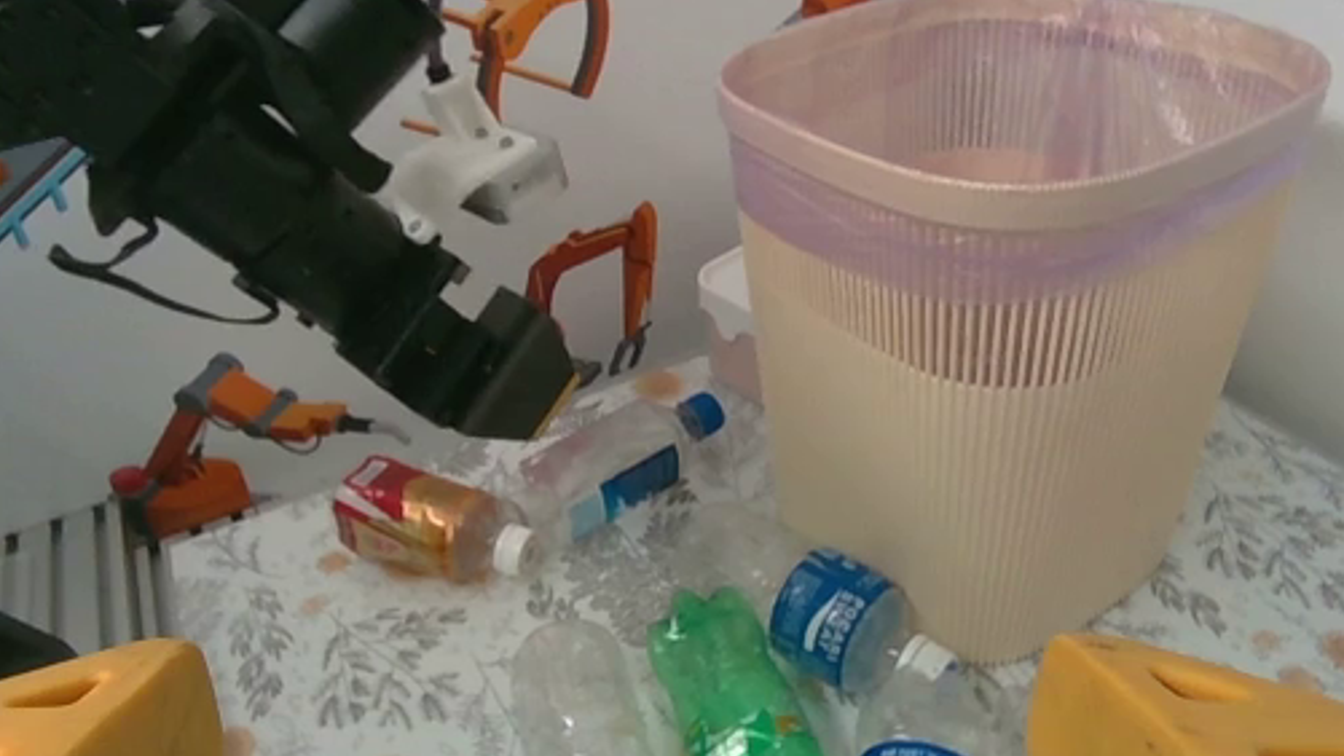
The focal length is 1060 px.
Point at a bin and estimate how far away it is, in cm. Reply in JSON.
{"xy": [1018, 390], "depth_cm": 46.2}
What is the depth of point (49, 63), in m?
0.328
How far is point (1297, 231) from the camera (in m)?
0.715
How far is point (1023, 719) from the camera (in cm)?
54.3
